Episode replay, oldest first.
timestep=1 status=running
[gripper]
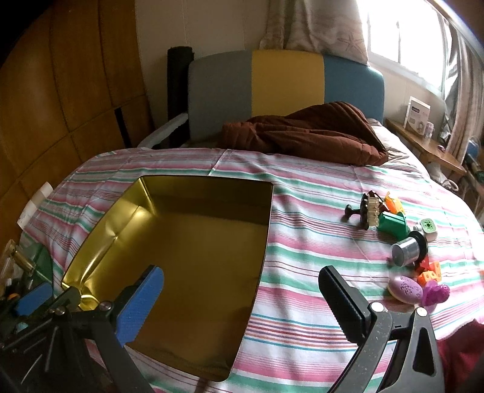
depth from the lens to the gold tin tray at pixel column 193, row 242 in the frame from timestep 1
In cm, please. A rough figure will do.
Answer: The depth is 28 cm.
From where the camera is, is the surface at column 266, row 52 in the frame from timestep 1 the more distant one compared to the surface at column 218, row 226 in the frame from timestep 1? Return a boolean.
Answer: true
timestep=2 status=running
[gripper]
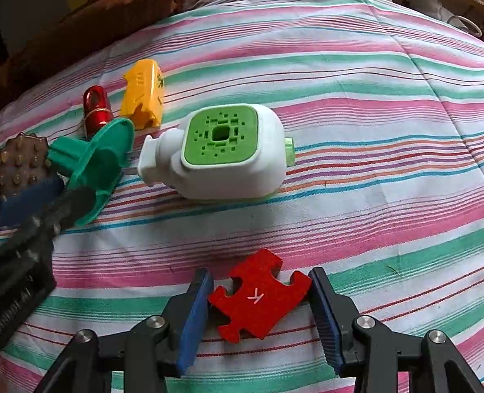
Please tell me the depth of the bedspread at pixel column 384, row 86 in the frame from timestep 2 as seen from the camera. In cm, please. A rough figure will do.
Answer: 17 cm.
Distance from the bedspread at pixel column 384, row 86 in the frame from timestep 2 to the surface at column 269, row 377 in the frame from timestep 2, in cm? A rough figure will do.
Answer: I'd say 22 cm.
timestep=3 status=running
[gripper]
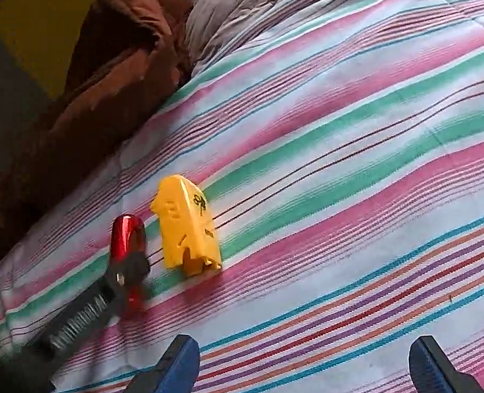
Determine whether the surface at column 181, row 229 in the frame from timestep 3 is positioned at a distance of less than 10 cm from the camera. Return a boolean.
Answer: false
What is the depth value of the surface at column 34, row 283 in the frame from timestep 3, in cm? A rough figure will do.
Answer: Estimated at 31 cm.
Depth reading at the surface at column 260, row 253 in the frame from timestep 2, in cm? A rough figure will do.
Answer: Around 12 cm.
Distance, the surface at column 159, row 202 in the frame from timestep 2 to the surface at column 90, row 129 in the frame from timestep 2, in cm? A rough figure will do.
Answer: About 9 cm apart.
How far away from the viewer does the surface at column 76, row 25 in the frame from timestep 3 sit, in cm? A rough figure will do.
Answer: Somewhere near 67 cm.
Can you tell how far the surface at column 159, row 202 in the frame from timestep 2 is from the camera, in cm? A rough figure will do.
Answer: 15 cm, roughly.
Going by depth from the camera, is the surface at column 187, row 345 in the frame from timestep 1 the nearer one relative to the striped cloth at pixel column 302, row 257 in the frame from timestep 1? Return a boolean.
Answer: true
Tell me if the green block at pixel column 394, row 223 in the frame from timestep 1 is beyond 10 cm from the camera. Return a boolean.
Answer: true
